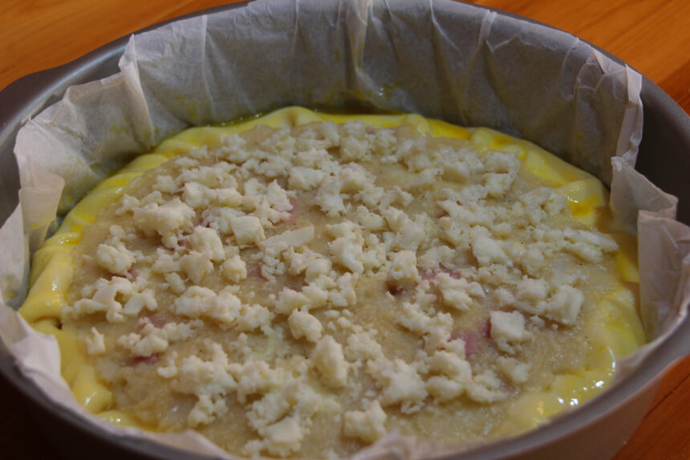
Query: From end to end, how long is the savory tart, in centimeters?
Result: About 23.3 cm.
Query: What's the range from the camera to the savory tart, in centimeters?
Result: About 38.4 cm.
